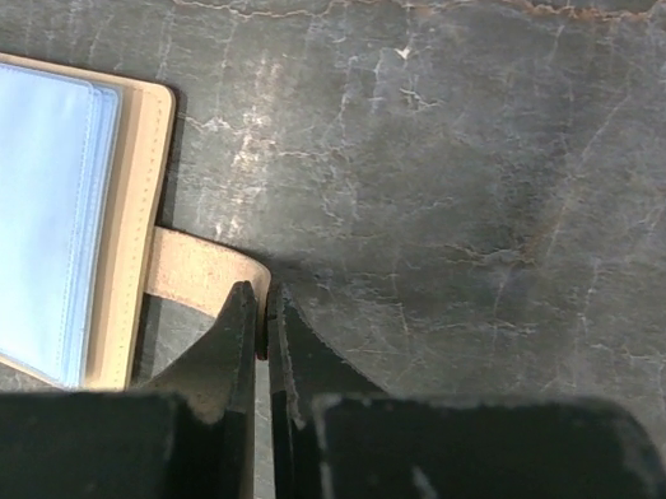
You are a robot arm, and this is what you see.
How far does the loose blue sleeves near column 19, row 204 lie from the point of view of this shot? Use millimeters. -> That's 163 mm.
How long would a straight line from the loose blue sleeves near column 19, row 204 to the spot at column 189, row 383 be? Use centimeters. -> Just about 12 cm.
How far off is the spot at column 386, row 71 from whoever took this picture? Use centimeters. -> About 14 cm from the camera.
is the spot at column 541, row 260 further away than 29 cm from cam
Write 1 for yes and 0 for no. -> 0
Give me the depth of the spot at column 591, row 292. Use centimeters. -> Its depth is about 14 cm.
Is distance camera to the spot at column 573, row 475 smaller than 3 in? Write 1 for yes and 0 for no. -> 1
